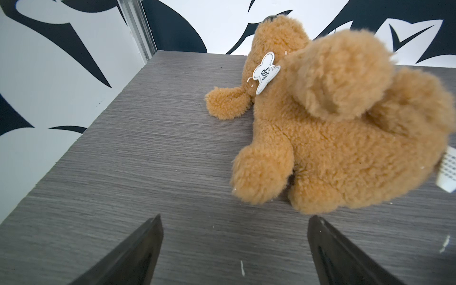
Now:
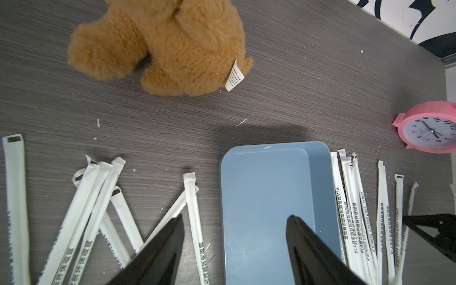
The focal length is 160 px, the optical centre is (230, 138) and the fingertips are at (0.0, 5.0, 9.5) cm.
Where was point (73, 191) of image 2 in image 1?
out of view
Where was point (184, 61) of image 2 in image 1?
[371, 160]
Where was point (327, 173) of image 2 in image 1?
out of view
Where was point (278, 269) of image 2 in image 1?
out of view
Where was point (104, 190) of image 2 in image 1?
out of view
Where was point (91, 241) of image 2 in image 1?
out of view
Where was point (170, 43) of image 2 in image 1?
[344, 143]
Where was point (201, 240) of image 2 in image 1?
out of view
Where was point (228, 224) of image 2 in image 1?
out of view
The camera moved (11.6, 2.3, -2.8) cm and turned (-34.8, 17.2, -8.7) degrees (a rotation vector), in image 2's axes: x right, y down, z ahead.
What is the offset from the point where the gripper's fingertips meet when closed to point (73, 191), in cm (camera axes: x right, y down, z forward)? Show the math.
Same point in image 1: out of view, so can't triangulate
Estimated depth ≈ 18.0 cm
Right of the camera ≈ -17.8 cm
Down from the camera ≈ 5.7 cm
From the fingertips = (right, down, depth) - fingertips = (-17.8, 5.7, 18.0) - (0.0, 5.0, 9.5) = (-17.8, 0.7, 8.5) cm
Would the fingertips close on that exact spot? no
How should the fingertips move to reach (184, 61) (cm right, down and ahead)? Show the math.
Same point in image 1: (371, 160)
Lens distortion: small
Corrected for the turn = (371, 160) rotated by (34.8, -17.2, 8.7) degrees = (310, 78)
Disparity in x = 310 - 184 = 126 px
Pixels from centre = 310 - 230 = 80 px
Depth = (focal length · move right - pixels from centre · move ahead) / disparity = (160 · 11.6 - 80 · (-2.8)) / 126 = (1856 - (-224)) / 126 = 2080 / 126 = 16.5 cm
Right of the camera ≈ -4.8 cm
Down from the camera ≈ -7.5 cm
From the fingertips = (right, down, depth) - fingertips = (-4.8, -7.5, 16.5) - (0.0, 5.0, 9.5) = (-4.8, -12.5, 7.0) cm
Would the fingertips close on that exact spot? no
